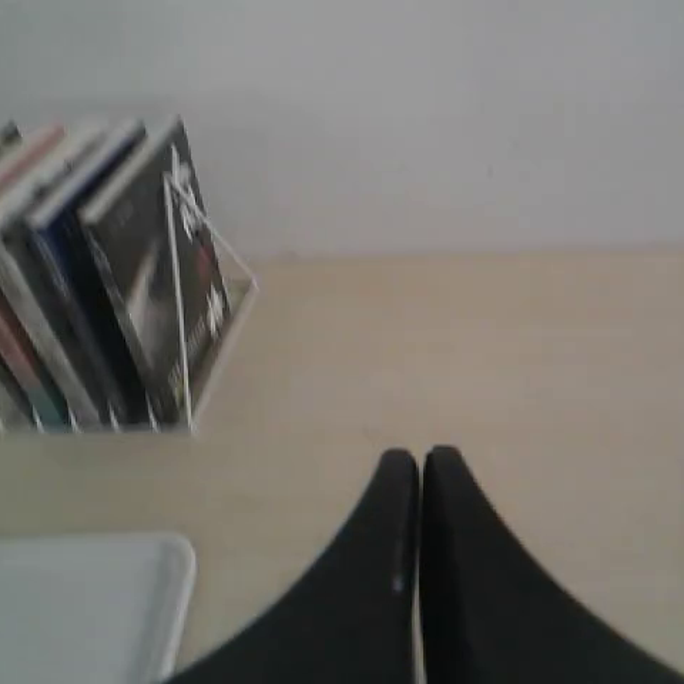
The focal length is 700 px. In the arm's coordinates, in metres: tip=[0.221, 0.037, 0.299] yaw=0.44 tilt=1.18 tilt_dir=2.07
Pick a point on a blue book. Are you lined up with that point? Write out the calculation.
Blue book: pixel (76, 278)
Going straight down, the gripper lands: below the image
Gap right in the image ≈ -0.238 m
Gap up in the image ≈ 0.278 m
Image right, in the arm's axes = (cos(yaw), sin(yaw)) = (cos(0.44), sin(0.44)) = (0.905, 0.426)
Image up, in the arm's axes = (-sin(yaw), cos(yaw)) = (-0.426, 0.905)
Move = gap right · image right + gap up · image up = -0.238 · (0.905, 0.426) + 0.278 · (-0.426, 0.905) = (-0.334, 0.150) m
Goal = tip + move = (0.221, 0.037) + (-0.334, 0.150) = (-0.113, 0.187) m
Length of the move = √((-0.334)² + 0.150²) = 0.366 m
Lined up (within 0.02 m)? 0.366 ≥ 0.02, so no
